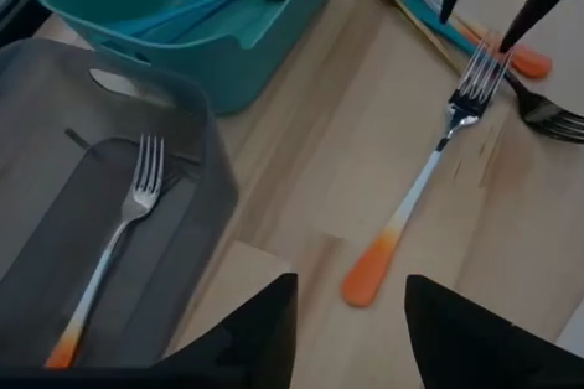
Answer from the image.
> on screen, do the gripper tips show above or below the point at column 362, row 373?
above
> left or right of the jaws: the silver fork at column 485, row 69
right
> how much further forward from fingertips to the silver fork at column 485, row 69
0.208 m
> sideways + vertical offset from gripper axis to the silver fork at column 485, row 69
0.105 m to the right, 0.063 m up
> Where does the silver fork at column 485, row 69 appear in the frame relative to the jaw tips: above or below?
above
